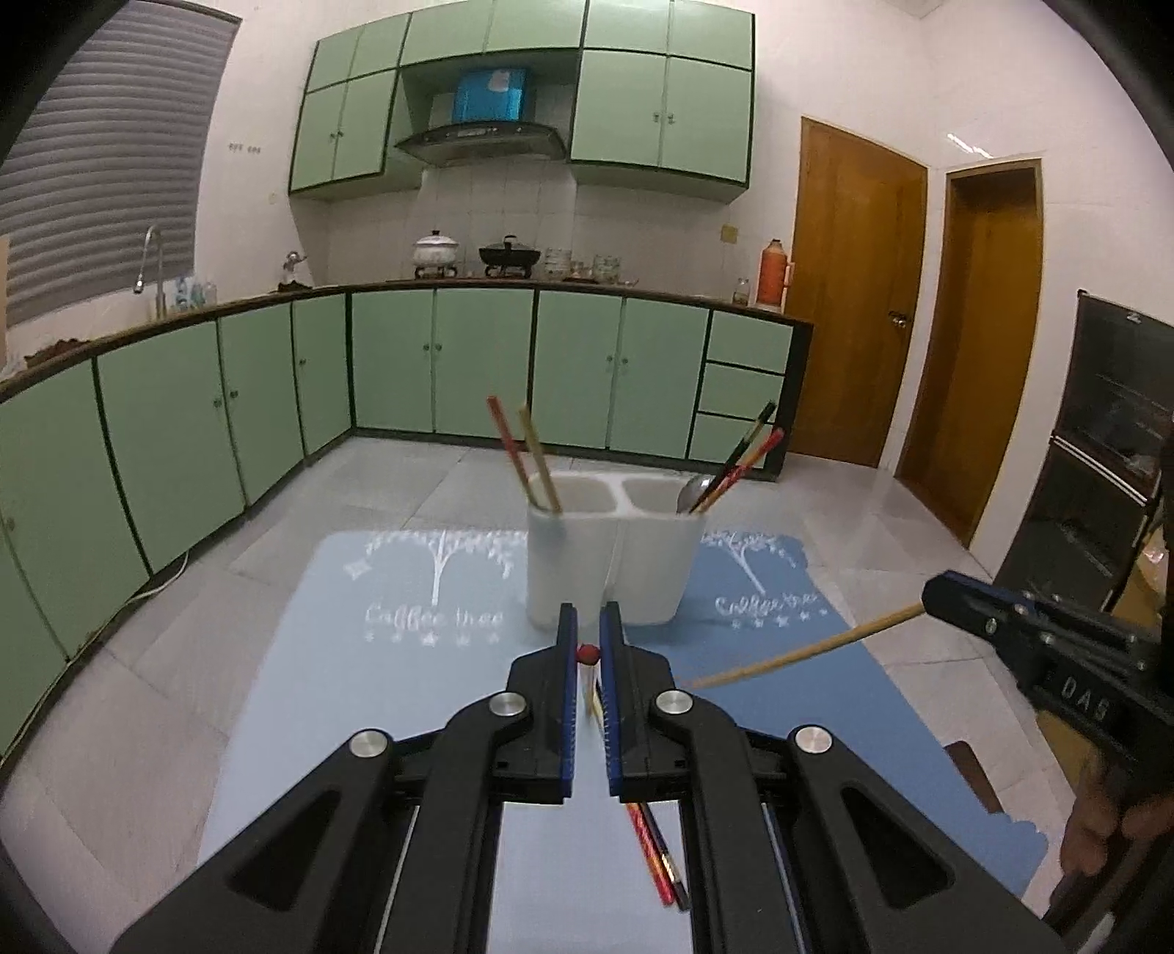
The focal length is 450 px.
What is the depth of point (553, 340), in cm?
182.3
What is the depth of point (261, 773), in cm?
20.7
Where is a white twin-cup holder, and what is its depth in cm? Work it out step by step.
Pixel: (617, 541)
Opposite edges: (527, 552), (694, 556)
Apparent span = sqrt((694 - 527)^2 + (556 - 552)^2) = 167 px
Actual span ≈ 13.9 cm
Distance from the camera = focal length * actual span / apparent span = 450 * 13.9 / 167 = 37.5 cm
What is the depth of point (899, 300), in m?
1.99
